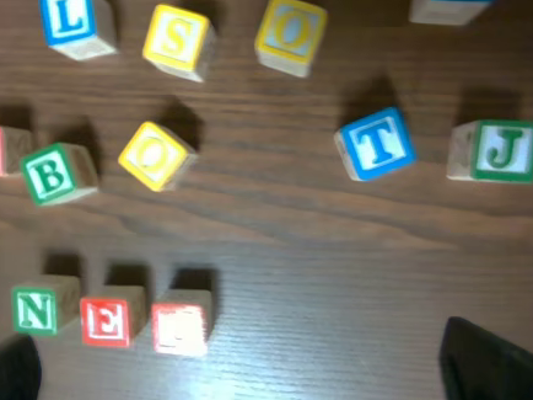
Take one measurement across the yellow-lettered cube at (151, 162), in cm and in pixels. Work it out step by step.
Physical size ≈ 3.2 cm
Endpoints: (139, 178), (175, 134)
Apparent size = √((175 - 139)² + (178 - 134)²) = 57 px
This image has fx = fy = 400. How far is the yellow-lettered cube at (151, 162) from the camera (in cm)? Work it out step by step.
Depth = focal length × physical size / apparent size = 400 × 3.2 / 57 = 22.5 cm
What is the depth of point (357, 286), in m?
0.245
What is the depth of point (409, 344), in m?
0.244
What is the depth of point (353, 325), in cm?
24.8
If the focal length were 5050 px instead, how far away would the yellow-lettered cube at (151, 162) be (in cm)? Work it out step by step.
Depth = focal length × physical size / apparent size = 5050 × 3.2 / 57 = 283.5 cm
